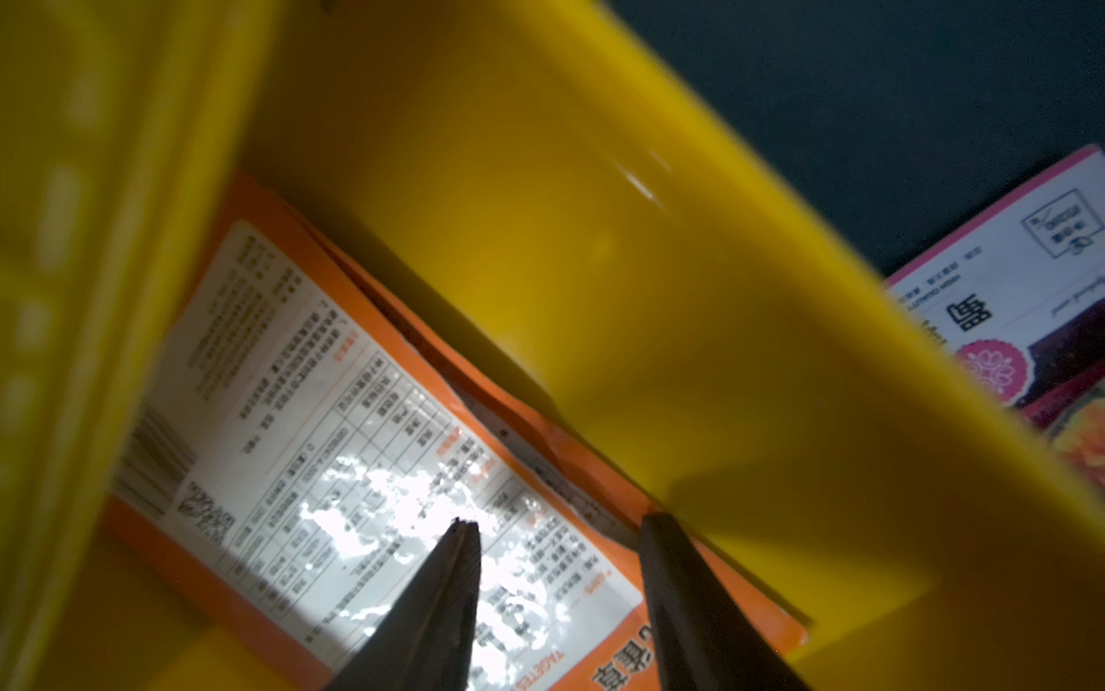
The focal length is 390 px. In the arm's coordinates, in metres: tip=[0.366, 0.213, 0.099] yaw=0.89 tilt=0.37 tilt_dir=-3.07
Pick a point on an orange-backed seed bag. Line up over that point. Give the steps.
Orange-backed seed bag: at (308, 454)
Spot straight below the gripper: (581, 524)
Error right in the picture ≈ -0.076 m
Error up in the picture ≈ 0.014 m
Picture right, in the arm's axes = (cos(yaw), sin(yaw)) = (cos(0.89), sin(0.89)) = (0.629, 0.777)
Picture up, in the arm's axes = (-sin(yaw), cos(yaw)) = (-0.777, 0.629)
Move = error right × picture right + error up × picture up = -0.076 × (0.629, 0.777) + 0.014 × (-0.777, 0.629) = (-0.059, -0.050) m
Goal = tip + move = (0.366, 0.213) + (-0.059, -0.050) = (0.307, 0.163) m
Length of the move = √((-0.059)² + (-0.050)²) = 0.077 m
Lined up before moving (within 0.02 m)? 0.077 ≥ 0.02, so no
